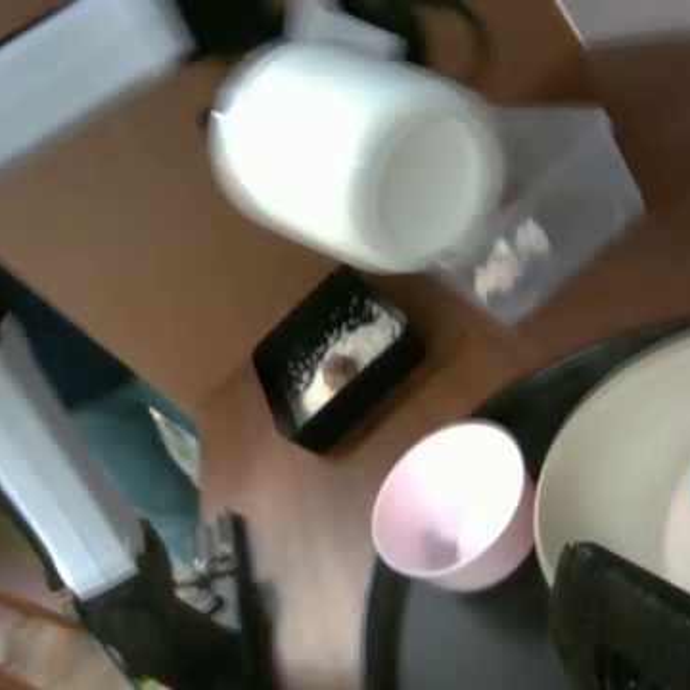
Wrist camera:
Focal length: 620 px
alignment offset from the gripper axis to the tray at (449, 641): right 4.7 inches, then down 10.8 inches
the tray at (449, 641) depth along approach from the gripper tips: 8.6 inches
